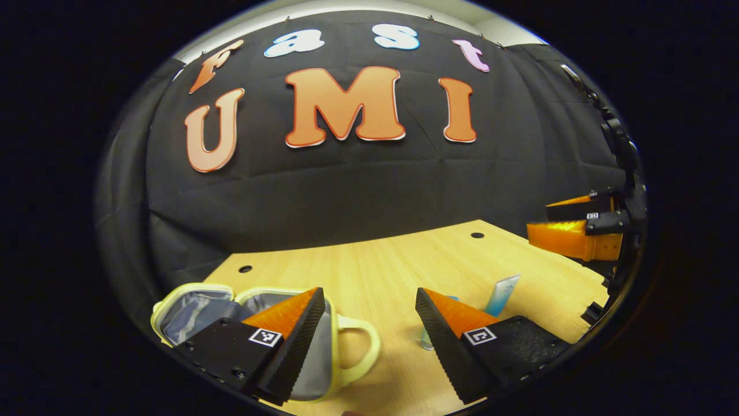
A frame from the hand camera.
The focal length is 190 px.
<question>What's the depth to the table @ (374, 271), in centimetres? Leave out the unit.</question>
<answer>52.4</answer>
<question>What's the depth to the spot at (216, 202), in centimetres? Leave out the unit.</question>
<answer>54.0</answer>
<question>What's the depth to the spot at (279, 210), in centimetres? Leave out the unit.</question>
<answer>61.6</answer>
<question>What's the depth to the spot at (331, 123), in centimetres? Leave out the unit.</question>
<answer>52.4</answer>
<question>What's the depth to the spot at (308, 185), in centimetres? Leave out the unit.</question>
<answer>60.0</answer>
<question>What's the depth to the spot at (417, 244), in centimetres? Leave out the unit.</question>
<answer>67.2</answer>
